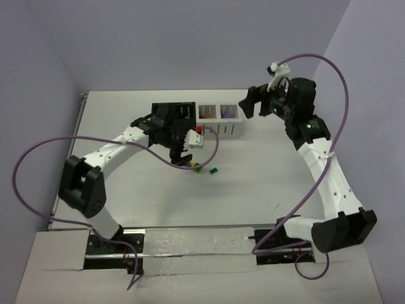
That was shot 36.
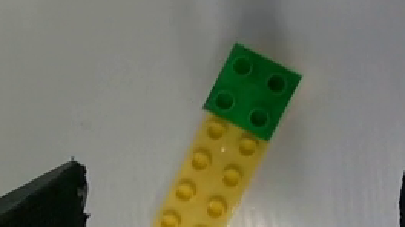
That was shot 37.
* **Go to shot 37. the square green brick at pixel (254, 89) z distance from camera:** 0.251 m
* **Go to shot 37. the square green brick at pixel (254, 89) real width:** 0.031 m
